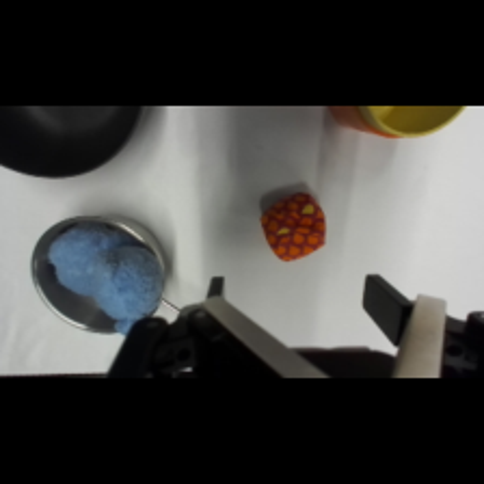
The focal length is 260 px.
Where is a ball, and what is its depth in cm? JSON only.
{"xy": [292, 225], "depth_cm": 24.6}
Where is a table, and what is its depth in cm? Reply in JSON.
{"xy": [227, 195], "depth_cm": 28.9}
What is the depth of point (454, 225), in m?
0.309
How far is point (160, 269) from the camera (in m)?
0.251
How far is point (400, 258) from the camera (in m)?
0.321
